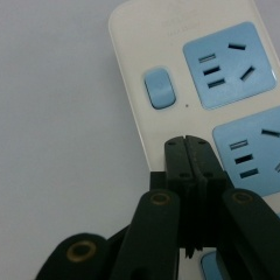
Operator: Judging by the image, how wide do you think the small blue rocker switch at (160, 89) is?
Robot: Probably around 1.1 centimetres.
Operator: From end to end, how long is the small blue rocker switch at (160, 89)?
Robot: I'd put the small blue rocker switch at (160, 89) at 1.9 centimetres.
